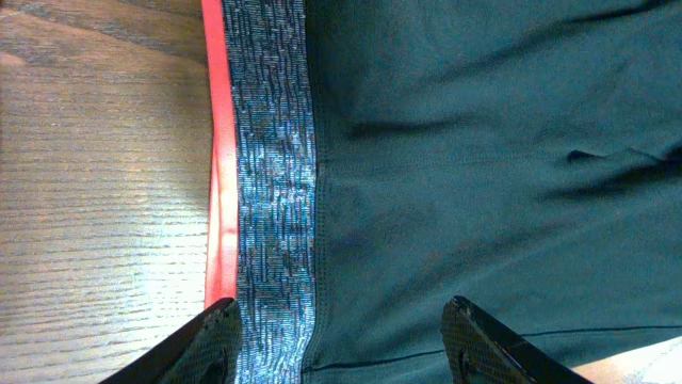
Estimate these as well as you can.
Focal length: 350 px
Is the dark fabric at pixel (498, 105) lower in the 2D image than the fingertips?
No.
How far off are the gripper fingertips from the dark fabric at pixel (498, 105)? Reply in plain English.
16.4 cm from the fingertips.
